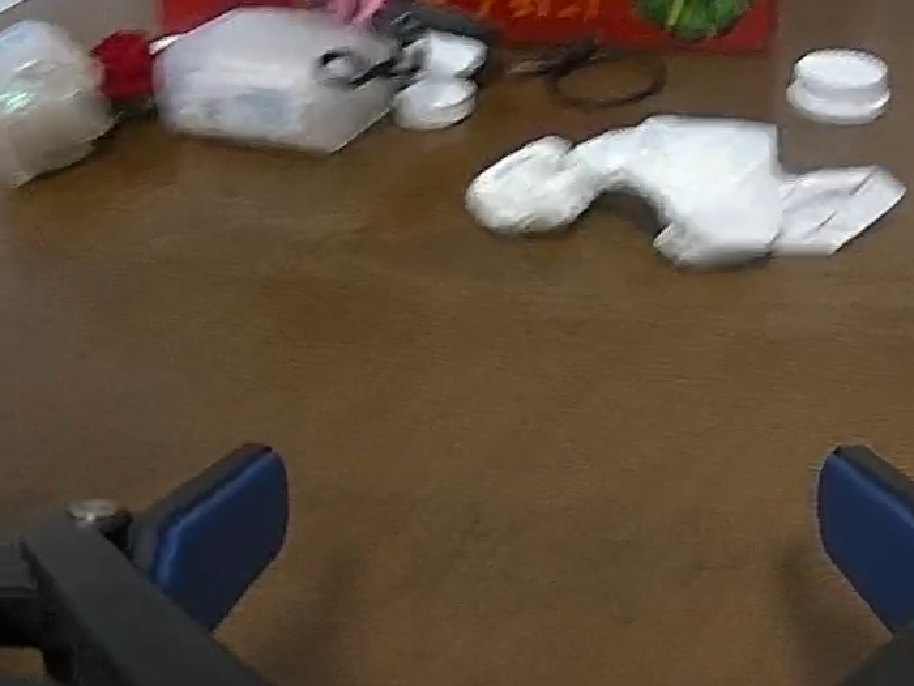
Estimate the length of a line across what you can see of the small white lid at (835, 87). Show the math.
True size ~ 4.4 cm
Endpoints: (786, 87), (891, 87)
Size in pixels = 891 - 786 = 105 px
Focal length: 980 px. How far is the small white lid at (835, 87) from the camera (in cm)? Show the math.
Depth = focal length * true size / size in pixels = 980 * 4.4 / 105 = 41.1 cm
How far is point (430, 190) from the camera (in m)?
0.344
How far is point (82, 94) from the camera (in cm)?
35.8
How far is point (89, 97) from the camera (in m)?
0.362
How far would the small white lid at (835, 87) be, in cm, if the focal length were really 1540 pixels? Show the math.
Depth = focal length * true size / size in pixels = 1540 * 4.4 / 105 = 64.5 cm
